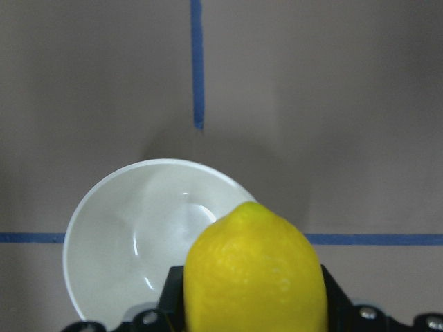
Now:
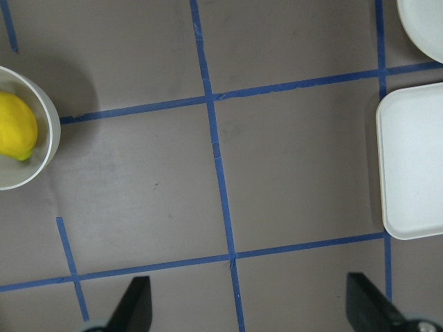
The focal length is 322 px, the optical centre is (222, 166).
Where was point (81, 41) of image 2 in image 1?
[306, 126]
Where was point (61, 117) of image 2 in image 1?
hidden
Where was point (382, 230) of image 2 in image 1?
out of view
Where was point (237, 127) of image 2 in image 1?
out of view
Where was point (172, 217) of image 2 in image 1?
out of view
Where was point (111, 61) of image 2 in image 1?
[345, 163]
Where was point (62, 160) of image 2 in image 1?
hidden
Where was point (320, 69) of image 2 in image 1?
out of view
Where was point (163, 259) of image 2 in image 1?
out of view
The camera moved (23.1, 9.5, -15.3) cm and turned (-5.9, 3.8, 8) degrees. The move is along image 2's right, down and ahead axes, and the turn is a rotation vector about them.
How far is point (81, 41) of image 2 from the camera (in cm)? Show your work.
Same point in image 1: (306, 126)
Lens distortion: small
Without the rotation = (306, 126) rotated by (5.9, -3.8, -8) degrees = (276, 83)
Parallax in x = 276 − 81 = 195 px
Pixels from centre = 276 − 222 = 54 px
Depth = (focal length × move right − pixels from centre × move ahead) / parallax = (322 × 23.1 − 54 × (-15.3)) / 195 = (7438.2 − (-826.2)) / 195 = 8264.4 / 195 = 42.4 cm
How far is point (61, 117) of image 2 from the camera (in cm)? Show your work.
Same point in image 1: hidden, so can't triangulate
Estimated depth ≈ 44.6 cm
